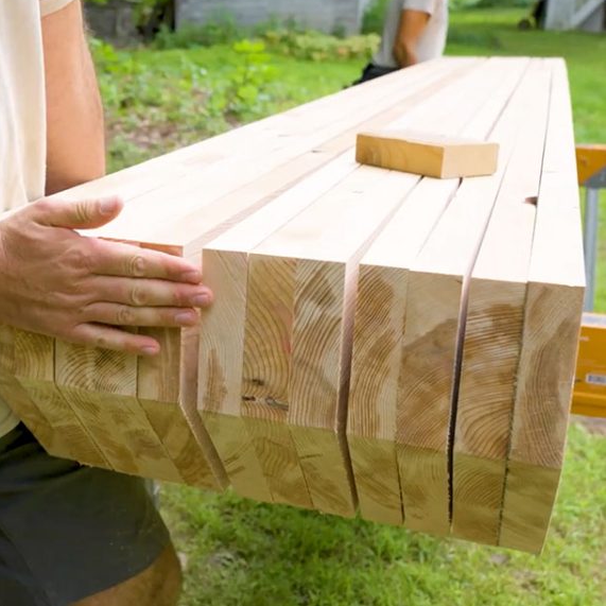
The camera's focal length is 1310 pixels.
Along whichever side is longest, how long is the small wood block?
About 14.6 cm.
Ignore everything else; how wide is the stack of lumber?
About 49.6 cm.
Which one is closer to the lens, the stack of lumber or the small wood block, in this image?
The stack of lumber.
